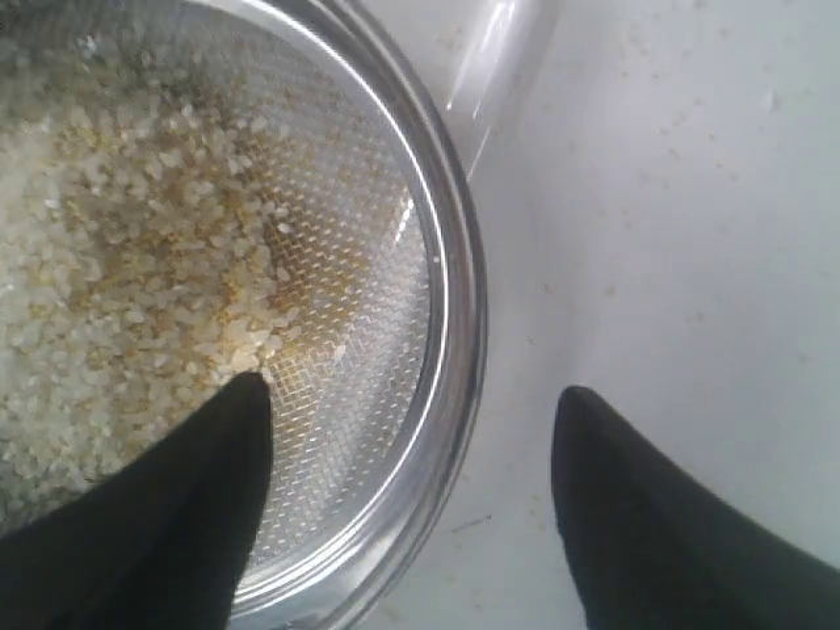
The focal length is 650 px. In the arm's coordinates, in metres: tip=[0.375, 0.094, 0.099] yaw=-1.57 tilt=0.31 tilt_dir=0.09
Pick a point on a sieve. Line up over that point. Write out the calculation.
Sieve: at (377, 379)
Going straight down, the gripper lands at: (419, 375)
Error right in the picture: about -0.014 m
Error up in the picture: about -0.002 m
Picture right, in the arm's axes = (cos(yaw), sin(yaw)) = (cos(-1.57), sin(-1.57)) = (0.001, -1.000)
Picture up, in the arm's axes = (-sin(yaw), cos(yaw)) = (1.000, 0.001)
Move = error right * picture right + error up * picture up = -0.014 * (0.001, -1.000) + (-0.002) * (1.000, 0.001) = (-0.002, 0.014) m
Target = tip + move = (0.375, 0.094) + (-0.002, 0.014) = (0.373, 0.108) m
Distance to move = sqrt((-0.002)^2 + 0.014^2) = 0.014 m
Lined up already (within 0.02 m)? 0.014 < 0.02, so yes
